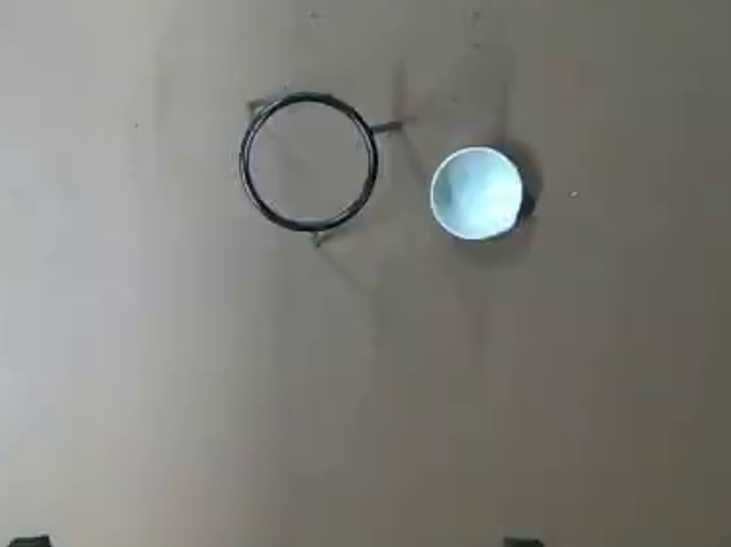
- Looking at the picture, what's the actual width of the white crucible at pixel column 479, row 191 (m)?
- 0.07 m
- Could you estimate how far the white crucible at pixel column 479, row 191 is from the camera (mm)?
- 563 mm
